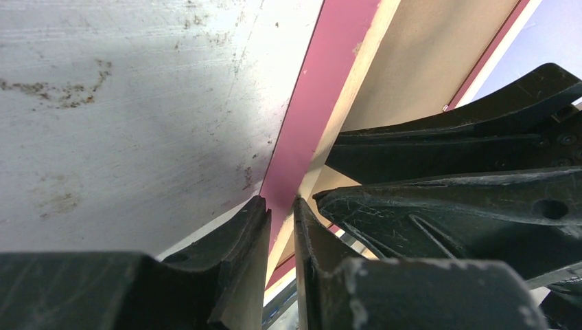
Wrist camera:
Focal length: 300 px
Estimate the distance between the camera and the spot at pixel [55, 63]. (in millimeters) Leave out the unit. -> 58
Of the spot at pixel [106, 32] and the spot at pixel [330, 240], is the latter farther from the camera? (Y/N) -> Y.
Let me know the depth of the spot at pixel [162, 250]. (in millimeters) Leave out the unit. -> 125
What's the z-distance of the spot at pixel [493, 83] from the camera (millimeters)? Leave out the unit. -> 657
